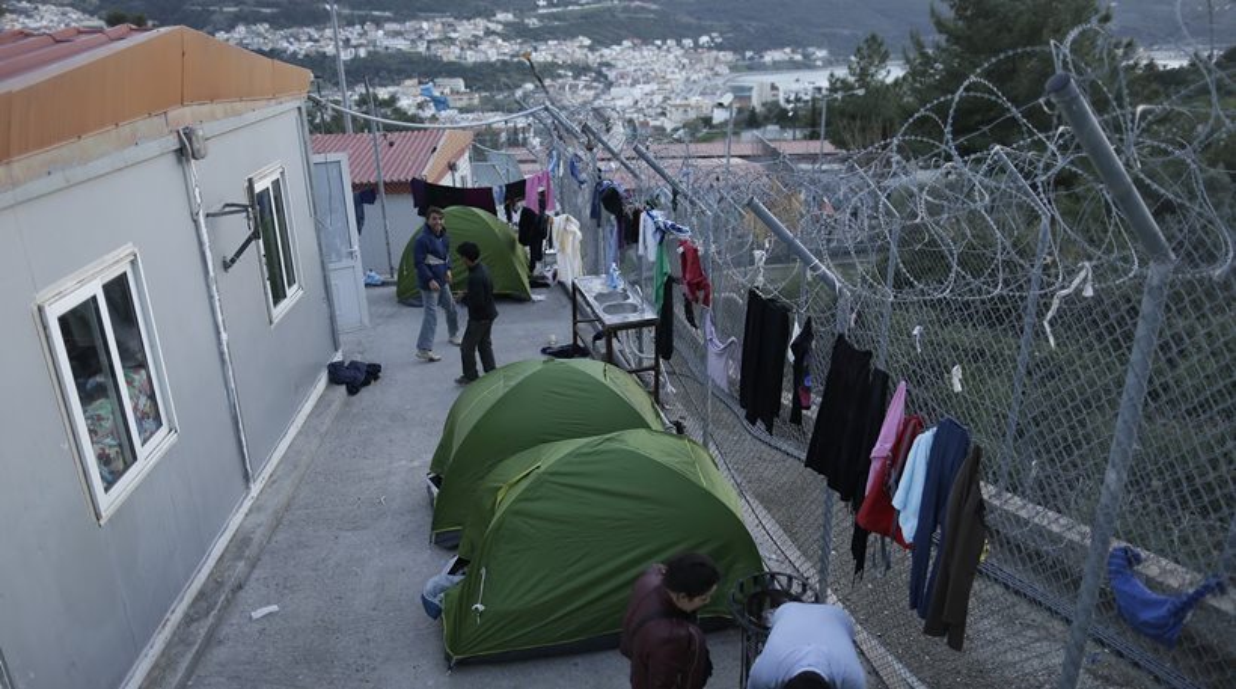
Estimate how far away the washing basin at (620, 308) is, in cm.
839.1
